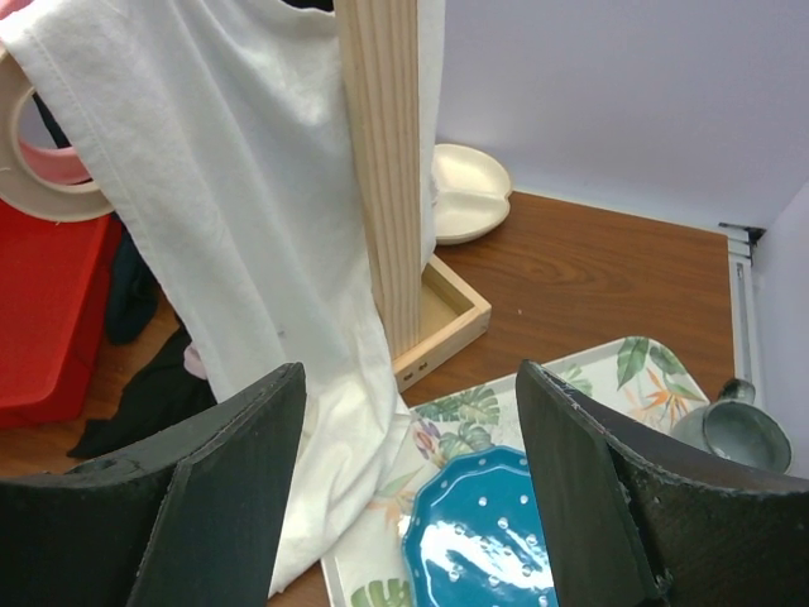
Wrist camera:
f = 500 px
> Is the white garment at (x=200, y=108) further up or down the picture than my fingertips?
up
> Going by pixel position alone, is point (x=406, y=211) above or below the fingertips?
above
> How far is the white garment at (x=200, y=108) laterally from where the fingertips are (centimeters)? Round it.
10 centimeters left
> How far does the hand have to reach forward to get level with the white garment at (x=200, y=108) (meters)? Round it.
~0.14 meters
